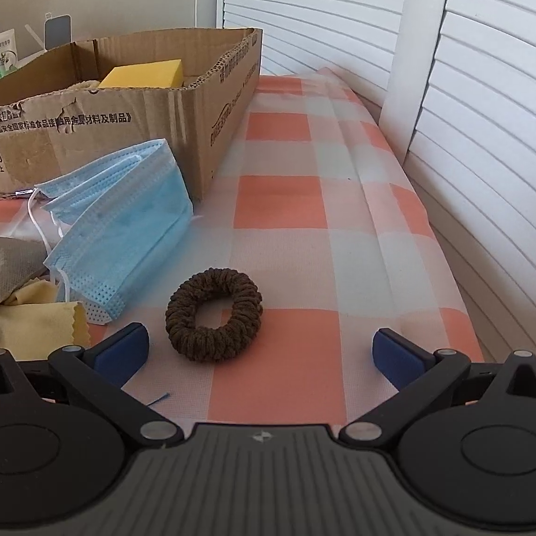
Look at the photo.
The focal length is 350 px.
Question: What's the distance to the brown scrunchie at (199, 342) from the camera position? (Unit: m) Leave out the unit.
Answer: 0.14

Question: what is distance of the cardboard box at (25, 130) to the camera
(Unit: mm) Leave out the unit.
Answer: 178

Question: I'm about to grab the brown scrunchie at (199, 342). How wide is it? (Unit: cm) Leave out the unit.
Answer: 4

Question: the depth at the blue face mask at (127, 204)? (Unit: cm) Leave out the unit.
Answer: 16

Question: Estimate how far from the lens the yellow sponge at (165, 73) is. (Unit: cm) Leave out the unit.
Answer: 26

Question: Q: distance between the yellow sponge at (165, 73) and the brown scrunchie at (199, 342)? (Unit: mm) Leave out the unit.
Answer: 235

